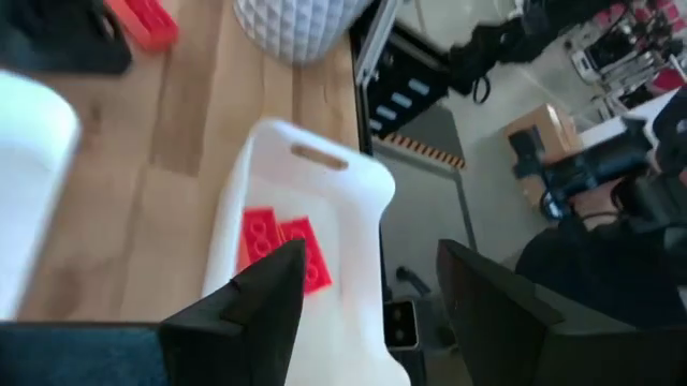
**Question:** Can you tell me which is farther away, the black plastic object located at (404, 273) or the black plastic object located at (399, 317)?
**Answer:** black plastic object located at (404, 273)

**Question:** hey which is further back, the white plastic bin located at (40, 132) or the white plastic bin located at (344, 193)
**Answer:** white plastic bin located at (344, 193)

